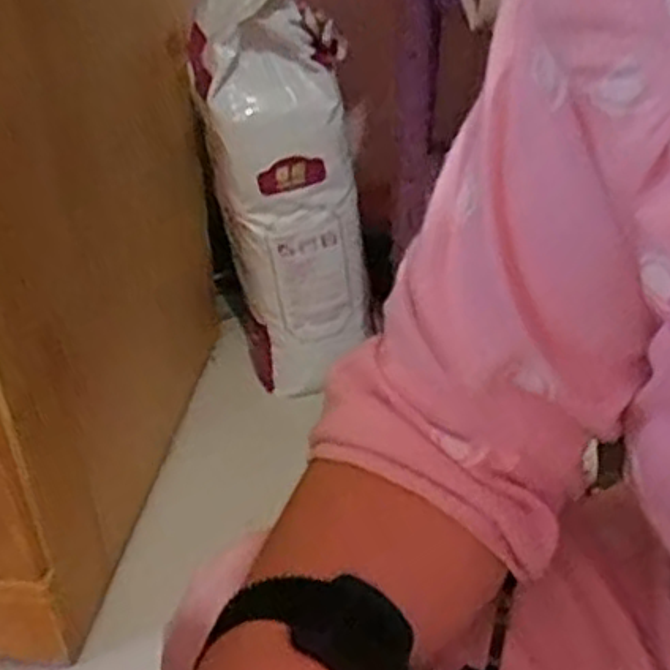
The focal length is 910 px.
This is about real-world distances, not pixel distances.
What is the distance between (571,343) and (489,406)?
1.48 inches

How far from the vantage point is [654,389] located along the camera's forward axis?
1.047 ft

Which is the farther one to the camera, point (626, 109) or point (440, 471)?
point (440, 471)

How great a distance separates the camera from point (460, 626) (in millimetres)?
340

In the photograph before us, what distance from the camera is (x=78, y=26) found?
0.993m

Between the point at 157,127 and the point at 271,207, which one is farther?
the point at 157,127

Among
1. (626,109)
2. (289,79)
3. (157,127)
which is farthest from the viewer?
(157,127)

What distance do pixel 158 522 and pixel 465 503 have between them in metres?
0.825

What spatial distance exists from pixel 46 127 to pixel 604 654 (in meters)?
0.877

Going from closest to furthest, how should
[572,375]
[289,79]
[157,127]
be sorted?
[572,375], [289,79], [157,127]

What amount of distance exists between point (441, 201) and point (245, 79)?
715 mm

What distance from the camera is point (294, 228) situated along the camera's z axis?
1.094 metres

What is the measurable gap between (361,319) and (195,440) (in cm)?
26.9

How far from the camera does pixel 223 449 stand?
46.61 inches

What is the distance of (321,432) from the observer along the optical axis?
14.45 inches

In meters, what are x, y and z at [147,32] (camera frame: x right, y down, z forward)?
(-0.227, -0.365, 1.134)

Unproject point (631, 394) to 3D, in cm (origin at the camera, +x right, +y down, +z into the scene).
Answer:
(10.8, 2.2, 33.3)

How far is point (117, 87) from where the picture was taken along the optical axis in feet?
3.716

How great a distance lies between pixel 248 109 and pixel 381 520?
75.2 centimetres

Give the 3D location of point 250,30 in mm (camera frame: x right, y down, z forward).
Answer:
(-89, -320, 989)

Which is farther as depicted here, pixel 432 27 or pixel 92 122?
pixel 92 122

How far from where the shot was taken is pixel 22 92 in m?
0.970

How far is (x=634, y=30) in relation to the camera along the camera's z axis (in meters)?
0.241
